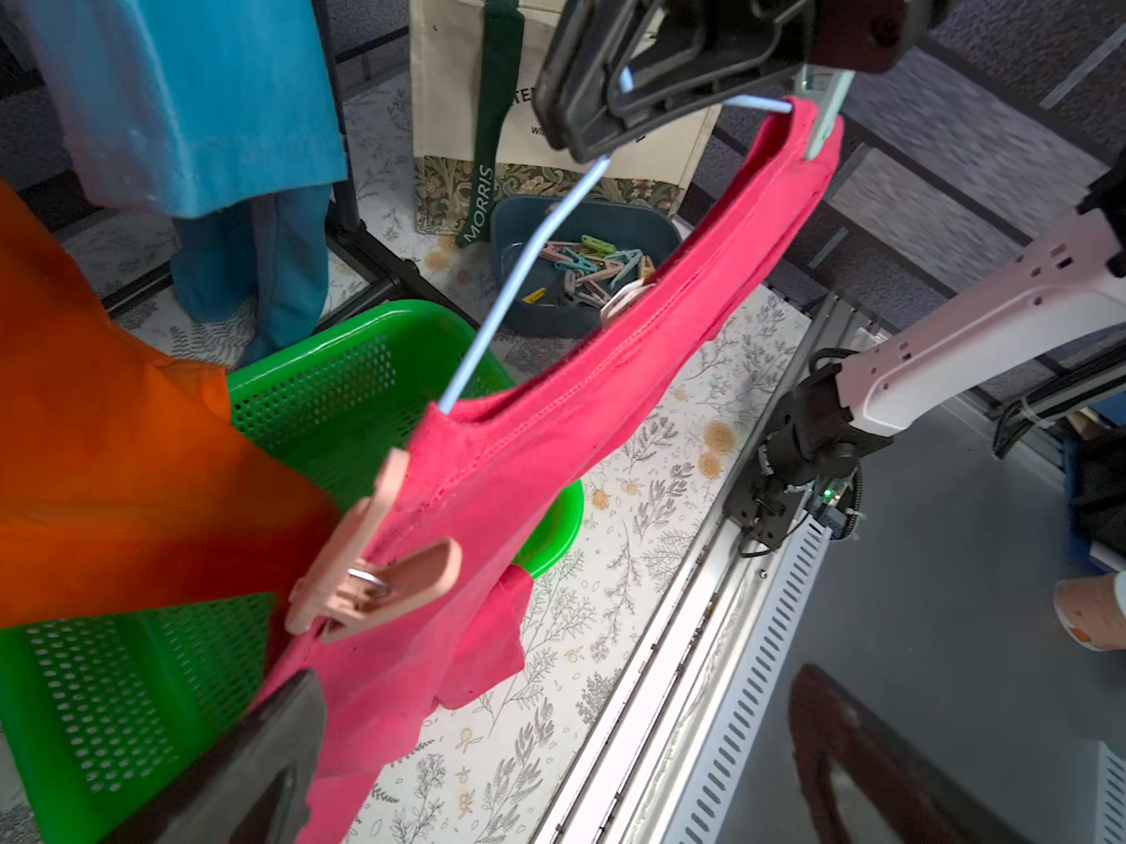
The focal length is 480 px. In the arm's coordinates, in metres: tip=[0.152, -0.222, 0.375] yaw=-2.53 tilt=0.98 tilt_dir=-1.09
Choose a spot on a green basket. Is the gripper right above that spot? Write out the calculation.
Green basket: pixel (114, 693)
Going straight down, the gripper lands at: (473, 695)
Gap right in the picture ~ -0.245 m
Gap up in the picture ~ 0.003 m
Picture right, in the arm's axes = (cos(yaw), sin(yaw)) = (cos(-2.53), sin(-2.53)) = (-0.819, -0.574)
Picture up, in the arm's axes = (-sin(yaw), cos(yaw)) = (0.574, -0.819)
Move = gap right * picture right + gap up * picture up = -0.245 * (-0.819, -0.574) + 0.003 * (0.574, -0.819) = (0.202, 0.138) m
Target = tip + move = (0.152, -0.222) + (0.202, 0.138) = (0.354, -0.084) m
Length of the move = sqrt(0.202**2 + 0.138**2) = 0.245 m
Lined up (within 0.02 m)? 0.245 >= 0.02, so no
